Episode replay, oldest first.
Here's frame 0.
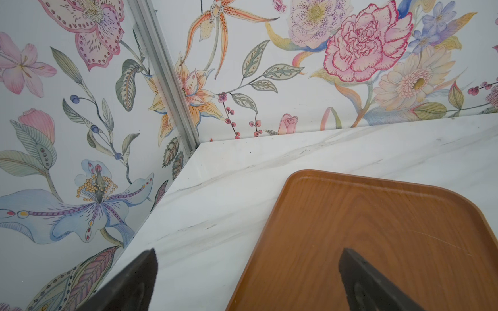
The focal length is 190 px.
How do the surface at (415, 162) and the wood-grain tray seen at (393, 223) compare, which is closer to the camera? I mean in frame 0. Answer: The wood-grain tray seen at (393, 223) is closer.
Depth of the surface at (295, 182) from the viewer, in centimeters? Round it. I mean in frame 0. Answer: It's roughly 33 cm from the lens.
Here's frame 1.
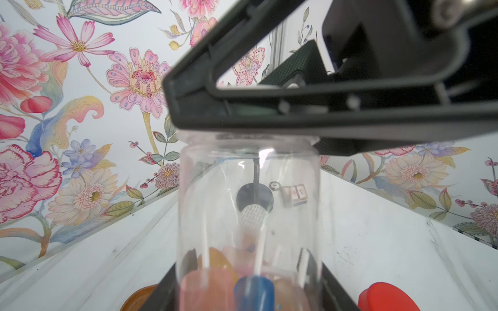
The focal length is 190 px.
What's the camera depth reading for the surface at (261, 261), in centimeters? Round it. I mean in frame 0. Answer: Looks like 23 cm.
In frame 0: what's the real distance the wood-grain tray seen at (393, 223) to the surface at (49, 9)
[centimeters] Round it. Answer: Best guess: 55 cm.
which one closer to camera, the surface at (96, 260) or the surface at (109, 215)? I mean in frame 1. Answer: The surface at (96, 260) is the nearer one.
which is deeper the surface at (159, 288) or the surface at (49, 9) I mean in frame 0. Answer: The surface at (49, 9) is farther.
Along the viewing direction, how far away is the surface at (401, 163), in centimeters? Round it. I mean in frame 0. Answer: 31 cm from the camera.
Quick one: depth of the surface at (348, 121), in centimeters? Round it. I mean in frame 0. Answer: 47 cm.
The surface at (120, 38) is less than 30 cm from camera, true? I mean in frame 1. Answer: no
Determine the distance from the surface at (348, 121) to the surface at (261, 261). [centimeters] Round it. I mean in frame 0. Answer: The distance is about 38 cm.
